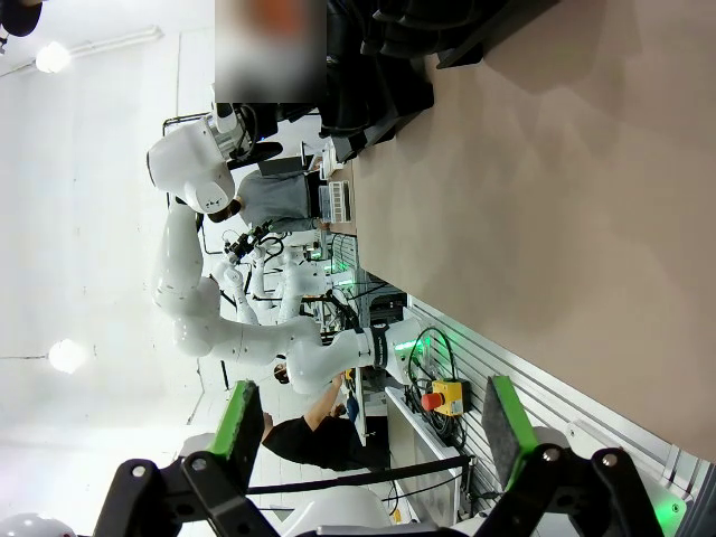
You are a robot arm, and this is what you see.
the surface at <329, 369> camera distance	3.5 ft
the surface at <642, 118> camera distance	0.7 ft
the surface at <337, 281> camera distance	8.2 ft
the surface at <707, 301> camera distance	0.6 ft
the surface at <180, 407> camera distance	14.2 ft
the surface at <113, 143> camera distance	13.6 ft
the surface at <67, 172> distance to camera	13.0 ft
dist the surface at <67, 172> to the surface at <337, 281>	13.0 ft
